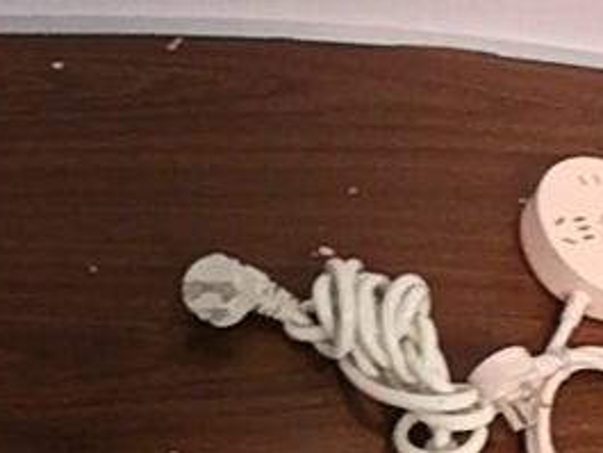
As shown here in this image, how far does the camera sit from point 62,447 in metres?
0.336

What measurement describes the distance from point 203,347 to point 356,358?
0.077 m

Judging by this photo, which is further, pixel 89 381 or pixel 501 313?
pixel 501 313

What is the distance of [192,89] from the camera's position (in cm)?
48.0

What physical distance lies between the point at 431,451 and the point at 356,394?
5.1cm

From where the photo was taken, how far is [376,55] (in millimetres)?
528

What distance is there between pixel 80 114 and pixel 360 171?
17.5 centimetres

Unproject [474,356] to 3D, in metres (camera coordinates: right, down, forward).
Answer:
(0.094, 0.069, 0.402)

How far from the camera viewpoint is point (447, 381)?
14.06 inches

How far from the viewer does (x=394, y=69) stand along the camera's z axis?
52.1cm

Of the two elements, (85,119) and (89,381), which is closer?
(89,381)

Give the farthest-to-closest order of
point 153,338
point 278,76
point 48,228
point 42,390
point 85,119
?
1. point 278,76
2. point 85,119
3. point 48,228
4. point 153,338
5. point 42,390

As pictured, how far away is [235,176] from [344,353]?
0.136m

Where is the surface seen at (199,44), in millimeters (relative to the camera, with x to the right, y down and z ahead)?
(-68, -124, 506)

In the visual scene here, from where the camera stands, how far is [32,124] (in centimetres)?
44.4

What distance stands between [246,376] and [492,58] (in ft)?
1.032

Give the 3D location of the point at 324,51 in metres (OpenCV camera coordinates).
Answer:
(0.017, -0.121, 0.520)

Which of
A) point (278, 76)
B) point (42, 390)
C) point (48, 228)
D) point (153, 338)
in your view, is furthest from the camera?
point (278, 76)

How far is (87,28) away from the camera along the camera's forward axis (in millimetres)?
501

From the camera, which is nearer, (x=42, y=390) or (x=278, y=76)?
(x=42, y=390)

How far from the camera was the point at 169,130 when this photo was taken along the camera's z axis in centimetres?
45.7

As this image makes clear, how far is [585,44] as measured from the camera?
1.905 ft

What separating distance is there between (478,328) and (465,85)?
0.192 meters
